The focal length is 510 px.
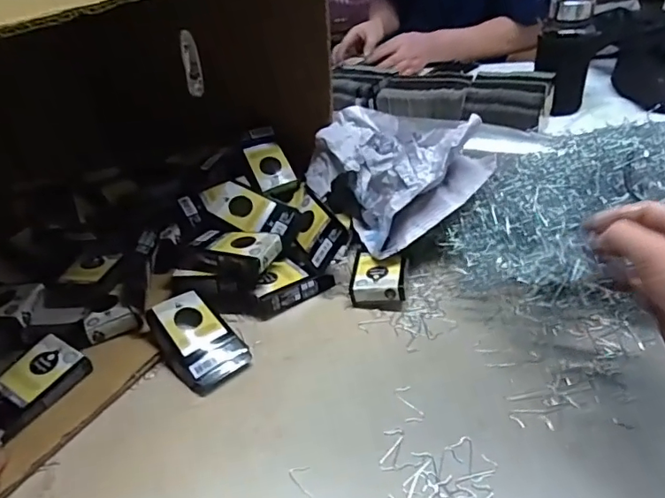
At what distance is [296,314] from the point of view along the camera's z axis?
522mm

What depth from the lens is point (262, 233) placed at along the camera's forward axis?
0.534m

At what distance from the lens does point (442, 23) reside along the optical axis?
1.155 m

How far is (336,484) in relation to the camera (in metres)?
0.377

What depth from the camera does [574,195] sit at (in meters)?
0.489

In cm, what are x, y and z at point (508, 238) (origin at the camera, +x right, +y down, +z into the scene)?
(17.7, -1.0, 51.8)

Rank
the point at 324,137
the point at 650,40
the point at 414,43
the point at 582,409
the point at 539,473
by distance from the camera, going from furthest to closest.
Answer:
the point at 414,43
the point at 650,40
the point at 324,137
the point at 582,409
the point at 539,473

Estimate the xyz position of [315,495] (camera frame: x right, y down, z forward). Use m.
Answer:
(-0.013, 0.179, 0.371)

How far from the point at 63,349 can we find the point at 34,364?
25 millimetres

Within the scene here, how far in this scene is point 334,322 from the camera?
0.506 metres

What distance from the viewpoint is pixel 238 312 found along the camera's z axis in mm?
528

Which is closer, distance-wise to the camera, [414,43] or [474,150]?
[474,150]

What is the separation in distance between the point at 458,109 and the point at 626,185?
0.374m

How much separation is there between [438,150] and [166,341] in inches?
14.14

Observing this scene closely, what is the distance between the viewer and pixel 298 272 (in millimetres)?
543

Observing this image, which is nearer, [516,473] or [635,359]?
[516,473]

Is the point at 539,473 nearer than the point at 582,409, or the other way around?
the point at 539,473

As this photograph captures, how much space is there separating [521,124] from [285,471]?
2.000ft

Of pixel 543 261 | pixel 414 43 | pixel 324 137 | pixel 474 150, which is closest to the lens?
pixel 543 261

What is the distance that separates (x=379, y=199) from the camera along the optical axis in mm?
596

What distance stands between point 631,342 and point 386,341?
218mm

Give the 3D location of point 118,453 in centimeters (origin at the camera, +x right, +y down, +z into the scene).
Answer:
(-17.3, 16.6, 41.1)

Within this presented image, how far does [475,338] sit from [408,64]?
76.4 cm
